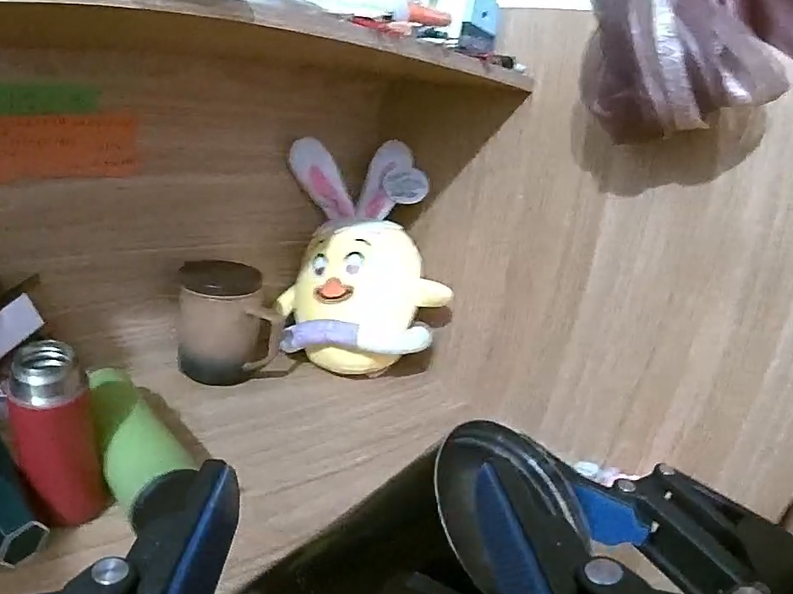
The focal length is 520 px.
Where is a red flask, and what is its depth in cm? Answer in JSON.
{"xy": [47, 385], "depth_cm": 27.8}
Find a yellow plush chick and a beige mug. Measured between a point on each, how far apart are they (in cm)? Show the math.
Yellow plush chick: pixel (358, 291), depth: about 55.0 cm
Beige mug: pixel (221, 309), depth: about 50.1 cm
Offset in the image plane: about 13.6 cm
Depth offset = 55.0 - 50.1 = 4.9 cm
Straight-line distance = sqrt(offset in the image plane^2 + depth offset^2) = sqrt(13.6^2 + 4.9^2) = 14.5 cm
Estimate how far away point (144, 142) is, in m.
0.462
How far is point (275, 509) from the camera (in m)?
0.387
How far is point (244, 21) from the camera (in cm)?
27.3
